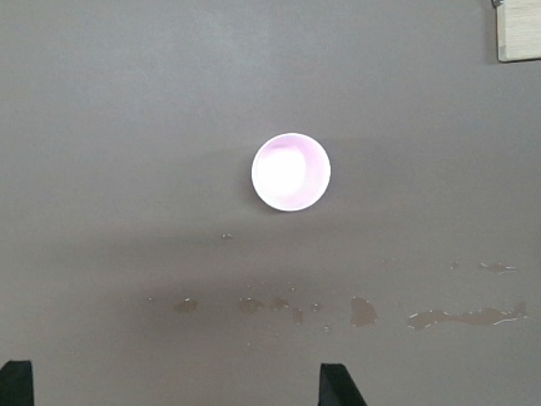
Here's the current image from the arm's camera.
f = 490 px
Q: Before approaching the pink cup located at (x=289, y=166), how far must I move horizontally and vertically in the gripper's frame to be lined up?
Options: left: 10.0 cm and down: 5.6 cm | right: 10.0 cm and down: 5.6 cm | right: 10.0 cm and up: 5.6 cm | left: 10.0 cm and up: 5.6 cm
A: right: 10.0 cm and up: 5.6 cm
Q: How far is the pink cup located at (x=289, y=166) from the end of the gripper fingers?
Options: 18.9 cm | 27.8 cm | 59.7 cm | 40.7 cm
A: 40.7 cm
